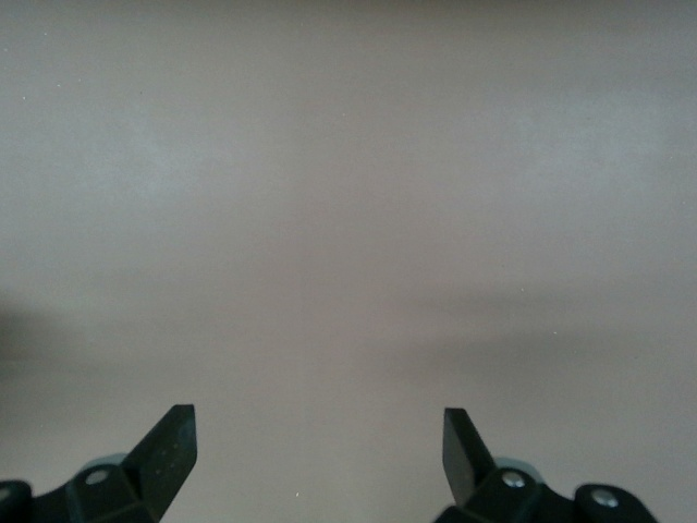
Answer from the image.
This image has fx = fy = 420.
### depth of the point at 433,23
Approx. 52.4 cm.

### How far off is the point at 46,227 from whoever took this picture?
Approx. 53.2 cm.

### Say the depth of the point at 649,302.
Approx. 57.8 cm.

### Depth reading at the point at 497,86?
Approx. 53.6 cm.

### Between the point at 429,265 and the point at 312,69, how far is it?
Approx. 29.1 cm.

